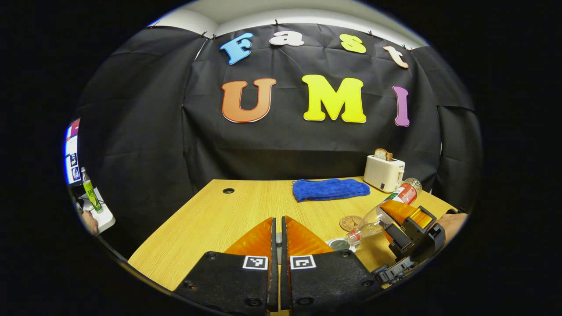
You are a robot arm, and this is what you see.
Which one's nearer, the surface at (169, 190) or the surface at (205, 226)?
The surface at (205, 226)
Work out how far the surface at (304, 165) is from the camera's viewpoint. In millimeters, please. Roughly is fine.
675 mm
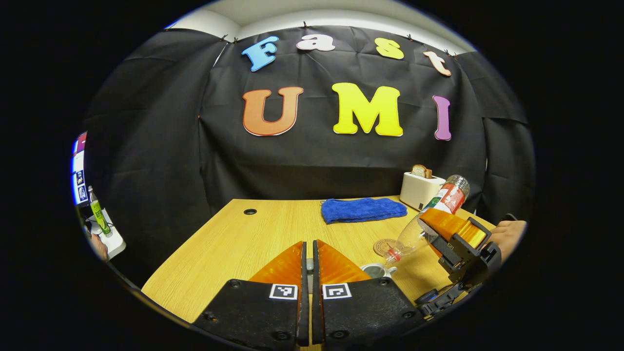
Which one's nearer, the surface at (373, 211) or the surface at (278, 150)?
The surface at (373, 211)
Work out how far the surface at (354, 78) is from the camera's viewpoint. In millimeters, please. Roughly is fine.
592 mm
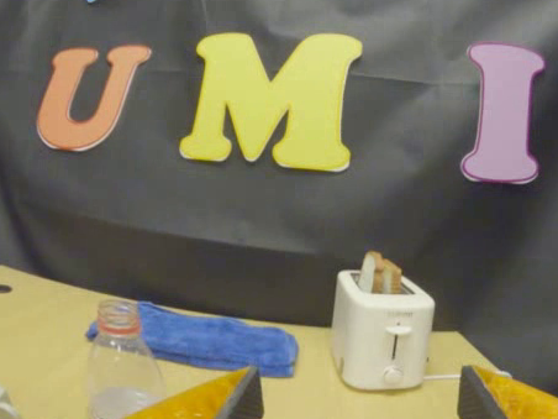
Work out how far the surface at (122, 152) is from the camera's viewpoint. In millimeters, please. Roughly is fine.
876 mm
